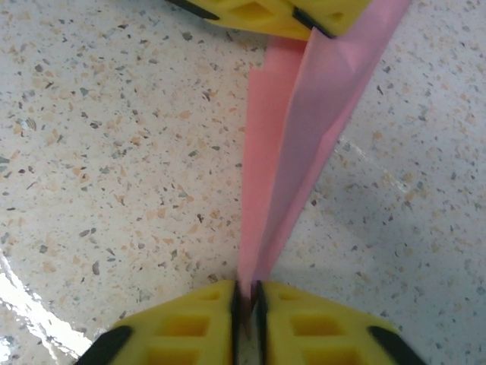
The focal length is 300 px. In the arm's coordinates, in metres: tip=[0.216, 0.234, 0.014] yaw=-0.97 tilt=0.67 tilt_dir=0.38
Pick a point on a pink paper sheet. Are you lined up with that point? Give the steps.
Pink paper sheet: pixel (306, 91)
Where the gripper would land if it went straight down: (245, 293)
Error right in the picture ≈ 0.025 m
Error up in the picture ≈ 0.073 m
Picture right, in the arm's axes = (cos(yaw), sin(yaw)) = (cos(-0.97), sin(-0.97)) = (0.565, -0.825)
Picture up, in the arm's axes = (-sin(yaw), cos(yaw)) = (0.825, 0.565)
Move = error right × picture right + error up × picture up = 0.025 × (0.565, -0.825) + 0.073 × (0.825, 0.565) = (0.074, 0.021) m
Target = tip + move = (0.216, 0.234) + (0.074, 0.021) = (0.290, 0.255) m
Distance to move = √(0.074² + 0.021²) = 0.077 m
Lined up (within 0.02 m)? 0.077 ≥ 0.02, so no
